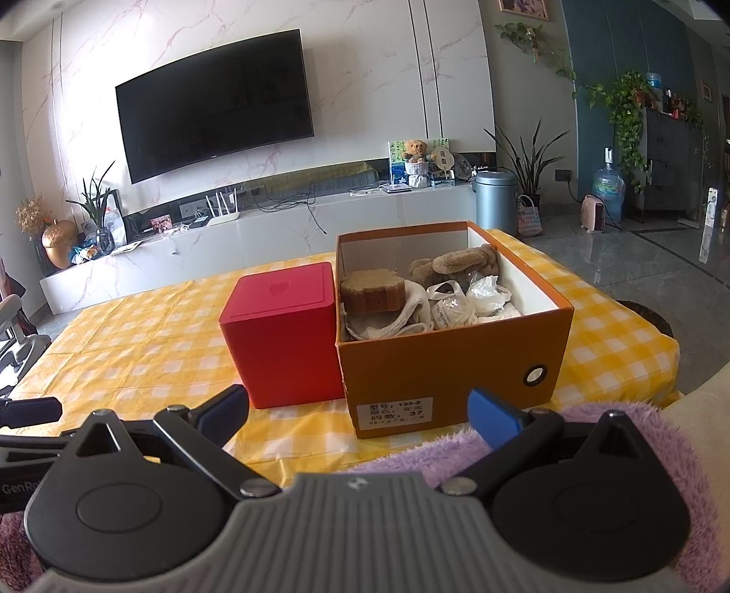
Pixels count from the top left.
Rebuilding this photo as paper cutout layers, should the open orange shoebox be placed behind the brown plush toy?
No.
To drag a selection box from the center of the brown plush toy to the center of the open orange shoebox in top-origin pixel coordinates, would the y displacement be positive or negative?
Positive.
